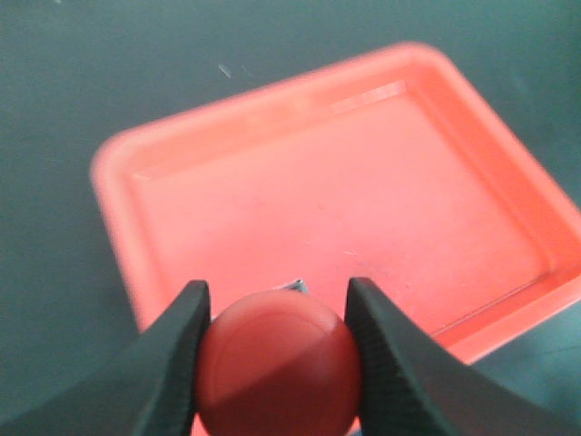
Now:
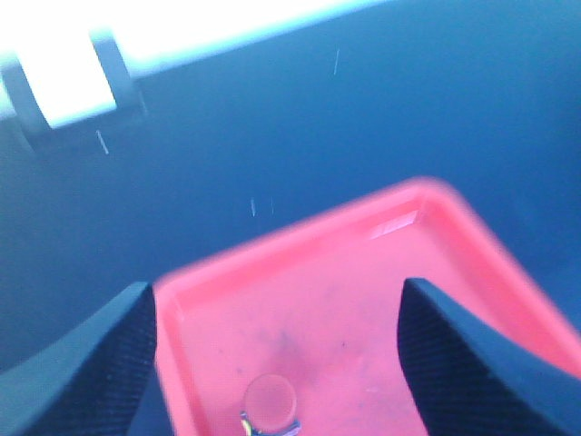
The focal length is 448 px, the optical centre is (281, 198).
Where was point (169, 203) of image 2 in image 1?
[126, 59]
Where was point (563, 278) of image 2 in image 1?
[552, 151]
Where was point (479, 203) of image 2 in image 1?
[472, 74]
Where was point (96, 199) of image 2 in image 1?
[39, 50]
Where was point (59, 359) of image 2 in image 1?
on the gripper
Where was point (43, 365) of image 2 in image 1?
on the gripper
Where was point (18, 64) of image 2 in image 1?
out of view
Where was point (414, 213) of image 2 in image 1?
[400, 82]
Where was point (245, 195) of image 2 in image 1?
[215, 55]
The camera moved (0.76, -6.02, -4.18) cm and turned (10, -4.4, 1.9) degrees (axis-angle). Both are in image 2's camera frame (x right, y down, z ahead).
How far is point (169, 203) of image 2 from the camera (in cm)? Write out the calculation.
Same point in image 1: (126, 59)
Lens distortion: small
Corrected for the turn = (126, 59) rotated by (-10, 4.4, -1.9) degrees = (165, 148)
Shift in y = 148 - 203 = -55 px
Pixels from centre = 148 - 198 = -50 px
Depth = (focal length · move down - pixels from centre · move ahead) / shift = (448 · (-6.02) - (-50) · (-4.18)) / (-55) = (-2696.96 - 209) / (-55) = -2905.96 / (-55) = 52.8 cm
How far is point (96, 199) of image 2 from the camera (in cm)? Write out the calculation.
Same point in image 1: (39, 50)
Lens distortion: small
Corrected for the turn = (39, 50) rotated by (-10, 4.4, -1.9) degrees = (87, 143)
Shift in y = 143 - 199 = -56 px
Pixels from centre = 143 - 198 = -55 px
Depth = (focal length · move down - pixels from centre · move ahead) / shift = (448 · (-6.02) - (-55) · (-4.18)) / (-56) = (-2696.96 - 229.9) / (-56) = -2926.86 / (-56) = 52.3 cm
